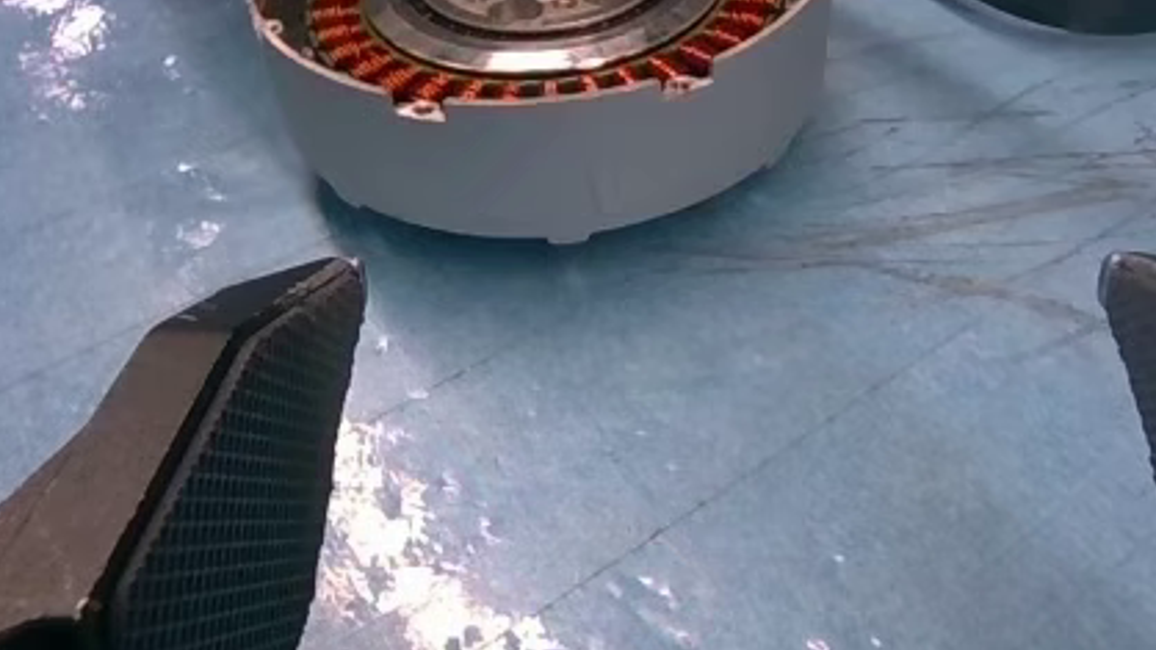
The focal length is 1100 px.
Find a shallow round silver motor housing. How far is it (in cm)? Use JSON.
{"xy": [510, 73], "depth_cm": 16.1}
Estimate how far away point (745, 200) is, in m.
0.179
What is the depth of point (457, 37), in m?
0.168
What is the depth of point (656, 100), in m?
0.147
